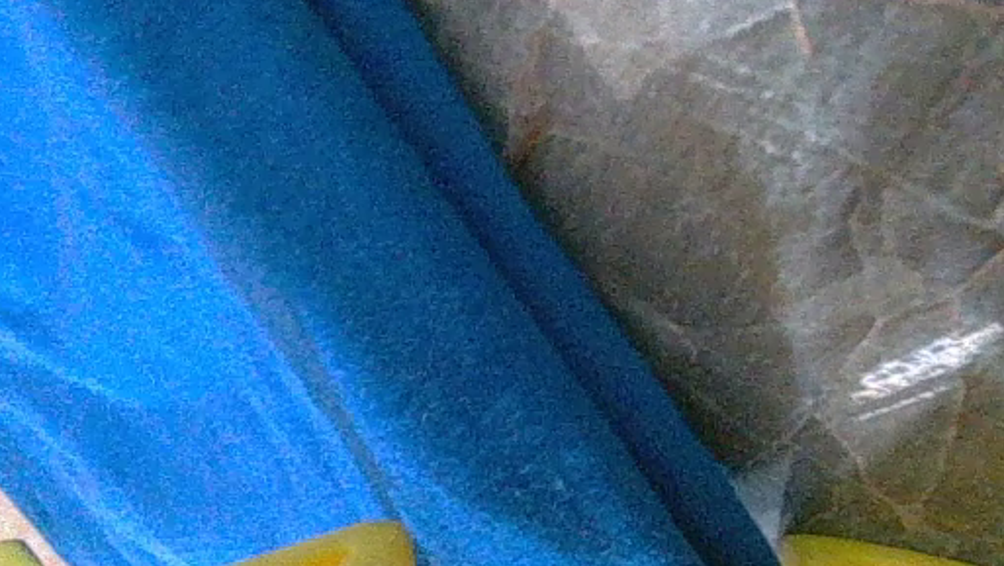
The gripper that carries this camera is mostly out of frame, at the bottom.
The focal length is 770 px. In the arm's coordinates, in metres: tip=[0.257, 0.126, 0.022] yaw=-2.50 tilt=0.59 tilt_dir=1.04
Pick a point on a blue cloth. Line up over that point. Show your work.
Blue cloth: pixel (273, 312)
Going straight down, the gripper lands at: (600, 553)
Gap right in the picture ≈ -0.028 m
Gap up in the picture ≈ 0.037 m
Picture right, in the arm's axes = (cos(yaw), sin(yaw)) = (cos(-2.50), sin(-2.50)) = (-0.801, -0.598)
Picture up, in the arm's axes = (-sin(yaw), cos(yaw)) = (0.598, -0.801)
Move = gap right · picture right + gap up · picture up = -0.028 · (-0.801, -0.598) + 0.037 · (0.598, -0.801) = (0.045, -0.013) m
New position = tip + move = (0.257, 0.126) + (0.045, -0.013) = (0.302, 0.113) m
Length of the move = √(0.045² + (-0.013)²) = 0.047 m
Already lined up (within 0.02 m)? 0.047 ≥ 0.02, so no
